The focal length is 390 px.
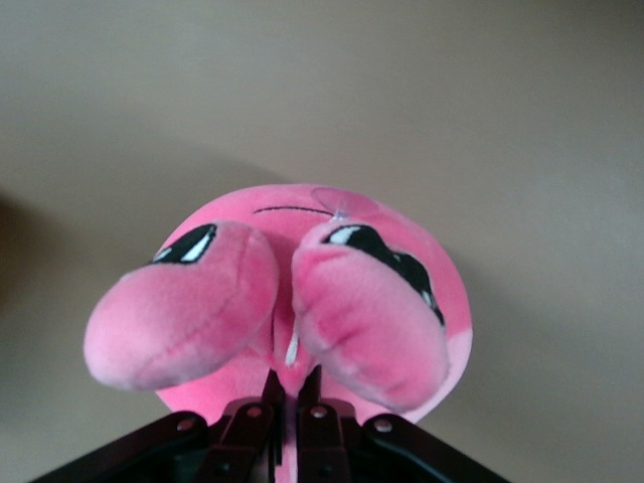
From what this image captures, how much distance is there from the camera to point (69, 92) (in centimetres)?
32.9

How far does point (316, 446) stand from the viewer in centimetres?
9.9

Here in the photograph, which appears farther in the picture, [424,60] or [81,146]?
[81,146]

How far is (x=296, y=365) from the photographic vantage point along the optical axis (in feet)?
0.457

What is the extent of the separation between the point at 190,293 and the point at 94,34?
0.317m

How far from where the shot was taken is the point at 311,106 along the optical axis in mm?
319

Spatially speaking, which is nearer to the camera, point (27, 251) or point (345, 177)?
point (345, 177)

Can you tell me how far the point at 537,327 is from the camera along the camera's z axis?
34.6 centimetres

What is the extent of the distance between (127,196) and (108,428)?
0.243m

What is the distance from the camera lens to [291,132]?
325 millimetres

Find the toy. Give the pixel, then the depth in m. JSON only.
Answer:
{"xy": [332, 292], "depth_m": 0.117}

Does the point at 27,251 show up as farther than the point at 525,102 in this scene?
Yes

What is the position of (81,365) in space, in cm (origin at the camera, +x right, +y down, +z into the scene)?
(-24.3, 12.2, 38.5)

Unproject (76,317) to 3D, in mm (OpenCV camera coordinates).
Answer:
(-240, 72, 374)

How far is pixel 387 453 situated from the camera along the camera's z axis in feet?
0.331

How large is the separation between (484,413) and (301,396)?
0.307m

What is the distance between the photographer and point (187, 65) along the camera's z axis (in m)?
0.319

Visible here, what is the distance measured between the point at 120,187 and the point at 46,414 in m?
0.256
